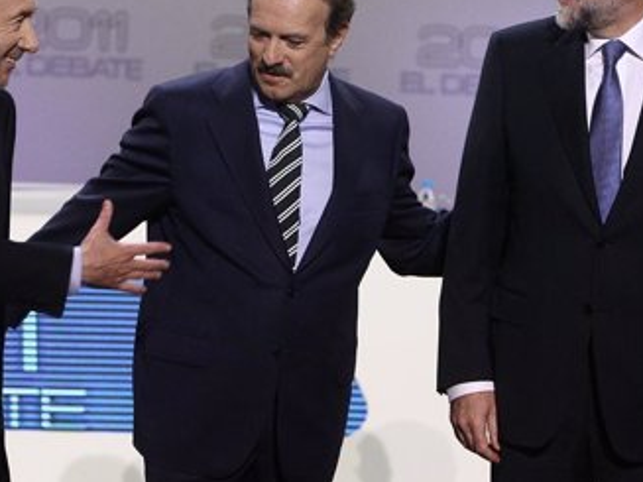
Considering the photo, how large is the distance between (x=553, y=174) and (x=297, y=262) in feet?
1.95

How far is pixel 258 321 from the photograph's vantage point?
5.71 metres

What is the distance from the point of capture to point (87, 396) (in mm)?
8094

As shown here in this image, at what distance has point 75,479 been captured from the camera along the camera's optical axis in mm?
8088

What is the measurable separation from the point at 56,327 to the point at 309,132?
234 cm

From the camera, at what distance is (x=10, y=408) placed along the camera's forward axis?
26.6 feet

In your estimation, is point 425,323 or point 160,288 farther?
point 425,323

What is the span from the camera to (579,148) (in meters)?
5.32

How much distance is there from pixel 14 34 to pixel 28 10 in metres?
0.06

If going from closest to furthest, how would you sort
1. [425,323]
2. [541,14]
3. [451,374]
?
1. [451,374]
2. [425,323]
3. [541,14]

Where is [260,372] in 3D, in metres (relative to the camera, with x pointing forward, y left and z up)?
(5.72, 0.09, -0.20)

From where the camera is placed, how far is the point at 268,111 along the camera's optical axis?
5861 millimetres

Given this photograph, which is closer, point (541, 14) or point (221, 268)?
point (221, 268)

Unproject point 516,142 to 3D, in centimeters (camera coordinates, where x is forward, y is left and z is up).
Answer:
(539, -28, 14)

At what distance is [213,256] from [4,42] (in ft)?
1.54

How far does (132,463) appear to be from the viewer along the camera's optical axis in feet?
26.6

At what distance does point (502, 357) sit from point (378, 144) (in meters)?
0.65

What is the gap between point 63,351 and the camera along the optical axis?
812 centimetres

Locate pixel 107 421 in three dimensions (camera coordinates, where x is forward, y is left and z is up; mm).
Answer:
(8110, 464, -391)

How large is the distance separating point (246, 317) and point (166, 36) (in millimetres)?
9083

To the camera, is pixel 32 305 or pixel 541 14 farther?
pixel 541 14

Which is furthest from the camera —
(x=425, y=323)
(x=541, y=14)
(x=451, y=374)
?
(x=541, y=14)

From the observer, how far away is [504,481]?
5430 mm
